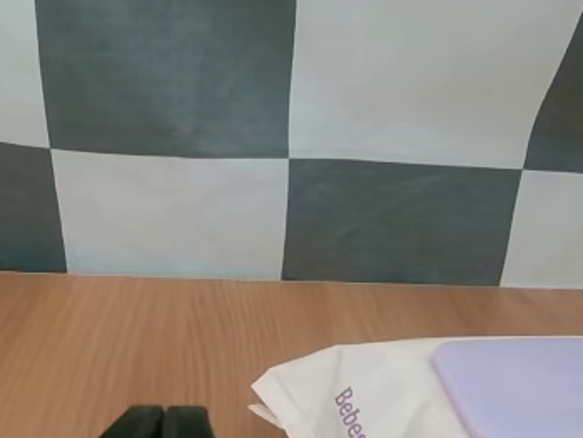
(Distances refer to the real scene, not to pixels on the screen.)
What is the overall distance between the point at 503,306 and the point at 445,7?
0.193 meters

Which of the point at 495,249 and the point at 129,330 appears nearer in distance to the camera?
the point at 129,330

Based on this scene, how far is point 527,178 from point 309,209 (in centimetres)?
14.3

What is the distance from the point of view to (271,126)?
0.414 m

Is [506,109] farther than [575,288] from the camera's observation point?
No

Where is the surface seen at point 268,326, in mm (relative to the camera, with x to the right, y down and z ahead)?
(-15, 66, 395)

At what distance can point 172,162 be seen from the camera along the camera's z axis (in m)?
0.418

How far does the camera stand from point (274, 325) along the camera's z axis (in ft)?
1.305

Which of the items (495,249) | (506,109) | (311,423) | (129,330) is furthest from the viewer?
(495,249)

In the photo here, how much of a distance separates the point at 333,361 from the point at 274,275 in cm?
17.2

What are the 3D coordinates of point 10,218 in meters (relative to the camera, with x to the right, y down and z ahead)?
(-0.190, -0.001, 0.427)

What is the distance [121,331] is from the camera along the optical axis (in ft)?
1.248

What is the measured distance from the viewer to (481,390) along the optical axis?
239 millimetres

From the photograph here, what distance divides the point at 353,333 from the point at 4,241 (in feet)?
0.804

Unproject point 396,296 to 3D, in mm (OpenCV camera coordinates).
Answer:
(69, 52, 439)

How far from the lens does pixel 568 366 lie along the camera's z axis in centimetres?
25.5

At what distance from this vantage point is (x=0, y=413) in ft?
1.013

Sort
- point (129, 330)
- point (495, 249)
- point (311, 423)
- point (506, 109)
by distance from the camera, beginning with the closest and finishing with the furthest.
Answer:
point (311, 423)
point (129, 330)
point (506, 109)
point (495, 249)

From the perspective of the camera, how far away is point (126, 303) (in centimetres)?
40.8

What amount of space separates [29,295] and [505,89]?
32.5 cm

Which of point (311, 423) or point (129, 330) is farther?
point (129, 330)

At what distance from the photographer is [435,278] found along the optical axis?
46.1 centimetres

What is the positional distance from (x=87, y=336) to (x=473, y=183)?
0.868 feet
